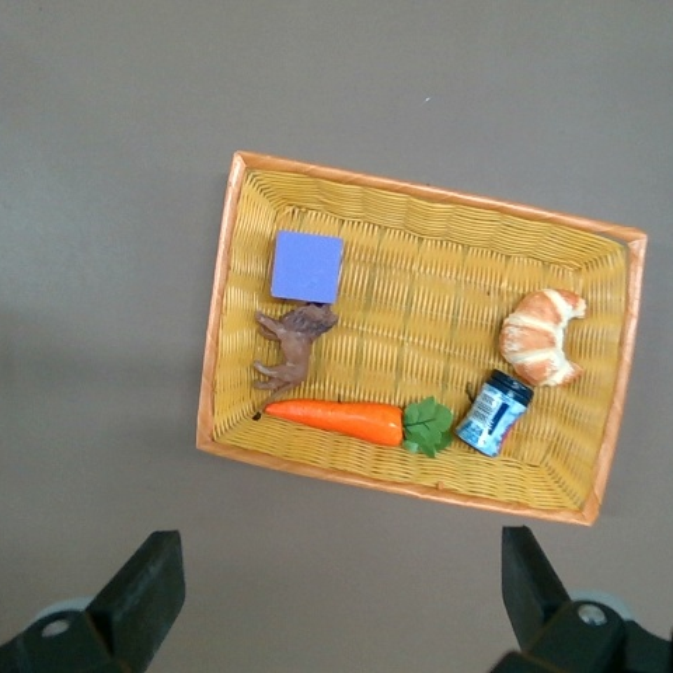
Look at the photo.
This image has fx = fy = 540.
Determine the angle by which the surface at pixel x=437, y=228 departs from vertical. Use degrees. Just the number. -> 24
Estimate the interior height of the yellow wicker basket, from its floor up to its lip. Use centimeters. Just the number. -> 7.0
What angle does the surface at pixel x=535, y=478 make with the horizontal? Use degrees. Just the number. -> 59
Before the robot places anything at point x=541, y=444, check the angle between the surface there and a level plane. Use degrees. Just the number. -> 9
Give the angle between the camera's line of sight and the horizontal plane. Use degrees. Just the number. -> 85
